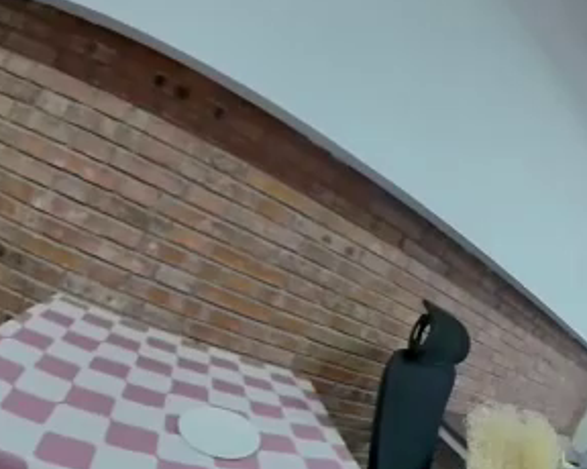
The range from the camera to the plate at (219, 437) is 52.1 cm.
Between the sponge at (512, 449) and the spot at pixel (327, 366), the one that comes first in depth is the sponge at (512, 449).
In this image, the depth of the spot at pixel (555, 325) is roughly 124.3 cm.
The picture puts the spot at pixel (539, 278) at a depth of 102.2 cm.
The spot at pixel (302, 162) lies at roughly 99.3 cm from the camera.
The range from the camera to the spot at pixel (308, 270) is 100.6 cm.
